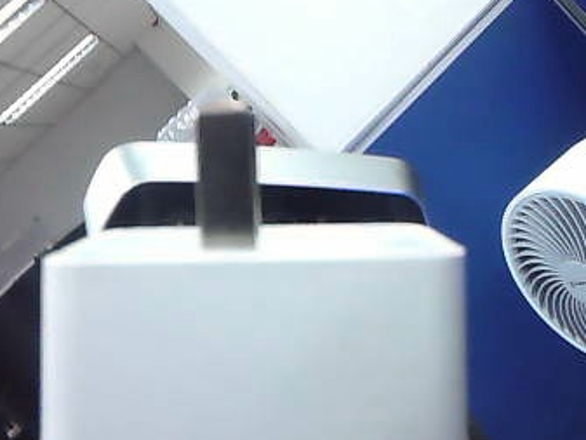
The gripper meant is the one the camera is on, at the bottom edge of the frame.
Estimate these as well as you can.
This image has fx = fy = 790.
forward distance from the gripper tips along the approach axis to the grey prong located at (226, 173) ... 11 millimeters.
